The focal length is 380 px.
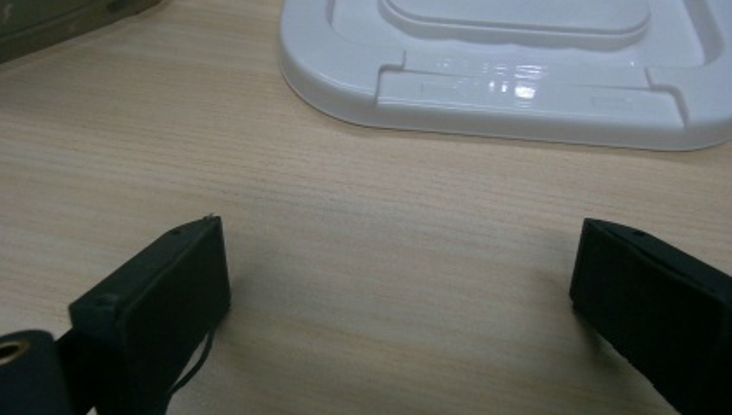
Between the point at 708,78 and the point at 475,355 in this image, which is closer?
the point at 475,355

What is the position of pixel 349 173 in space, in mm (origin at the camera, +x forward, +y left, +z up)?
(115, 5, 10)

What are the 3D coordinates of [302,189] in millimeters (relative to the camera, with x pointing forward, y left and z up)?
(113, 19, 5)

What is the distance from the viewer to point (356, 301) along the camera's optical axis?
0.318ft

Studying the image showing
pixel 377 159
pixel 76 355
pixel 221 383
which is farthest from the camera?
pixel 377 159

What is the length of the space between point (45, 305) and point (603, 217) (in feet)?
0.504

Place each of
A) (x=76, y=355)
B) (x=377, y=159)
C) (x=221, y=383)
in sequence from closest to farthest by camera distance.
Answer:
(x=76, y=355) < (x=221, y=383) < (x=377, y=159)

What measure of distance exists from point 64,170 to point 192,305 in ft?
0.278

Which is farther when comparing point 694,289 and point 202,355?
point 202,355

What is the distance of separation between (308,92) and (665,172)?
0.378ft

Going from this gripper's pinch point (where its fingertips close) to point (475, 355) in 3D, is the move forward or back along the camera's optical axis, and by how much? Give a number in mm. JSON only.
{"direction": "back", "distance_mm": 22}

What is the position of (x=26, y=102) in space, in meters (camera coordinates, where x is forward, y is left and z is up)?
(0.129, 0.117, 0.036)

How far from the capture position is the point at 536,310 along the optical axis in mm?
96

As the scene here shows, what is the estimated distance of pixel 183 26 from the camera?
0.484 feet

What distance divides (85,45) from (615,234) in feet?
0.602

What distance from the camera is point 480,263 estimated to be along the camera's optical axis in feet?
0.333

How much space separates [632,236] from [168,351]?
0.287 feet

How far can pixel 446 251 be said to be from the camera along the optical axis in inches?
4.07

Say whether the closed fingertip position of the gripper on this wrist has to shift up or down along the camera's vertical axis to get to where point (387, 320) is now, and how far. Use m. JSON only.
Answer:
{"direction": "down", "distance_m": 0.022}

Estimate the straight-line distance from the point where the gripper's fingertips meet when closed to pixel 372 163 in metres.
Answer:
0.022

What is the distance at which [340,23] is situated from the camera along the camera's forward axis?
0.443 feet

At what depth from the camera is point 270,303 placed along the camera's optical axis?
9.7cm

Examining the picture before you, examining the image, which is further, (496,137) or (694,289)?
(496,137)

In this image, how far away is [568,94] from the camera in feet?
0.386

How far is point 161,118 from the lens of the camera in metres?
0.125

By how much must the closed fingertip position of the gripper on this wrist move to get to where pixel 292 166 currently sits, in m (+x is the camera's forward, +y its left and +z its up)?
(0.004, 0.031, 0.019)

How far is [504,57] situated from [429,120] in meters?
0.038
